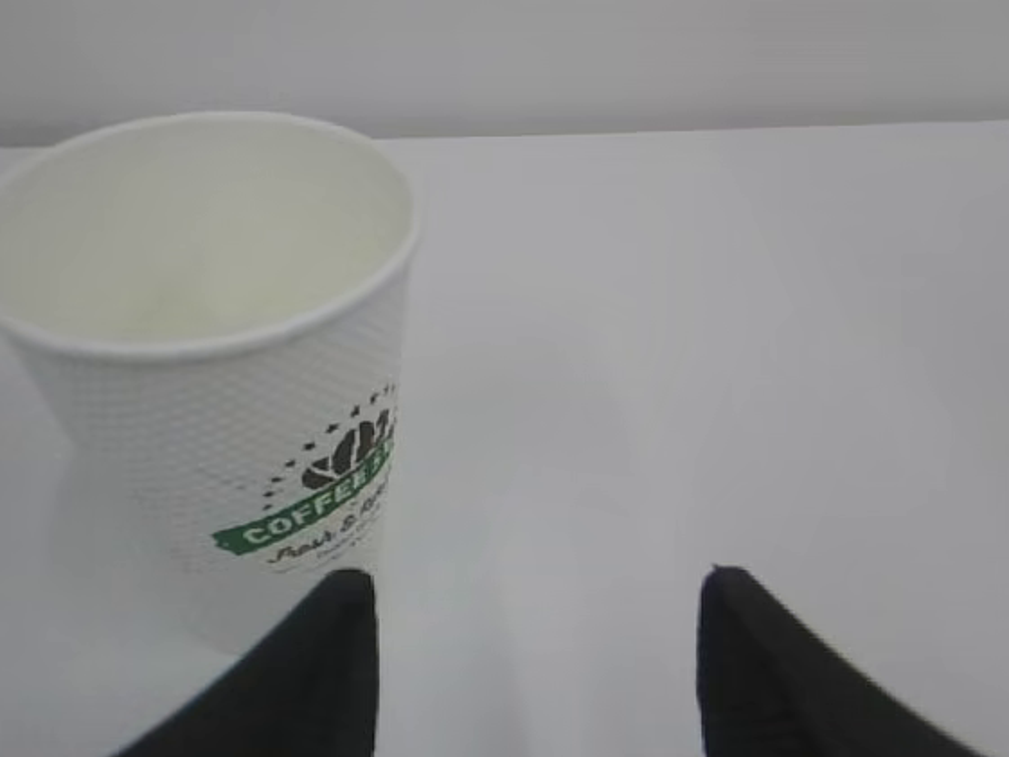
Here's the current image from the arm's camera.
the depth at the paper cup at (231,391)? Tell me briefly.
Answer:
The camera is 15.4 centimetres from the paper cup at (231,391).
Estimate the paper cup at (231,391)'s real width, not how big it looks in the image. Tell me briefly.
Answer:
7.9 centimetres, roughly.
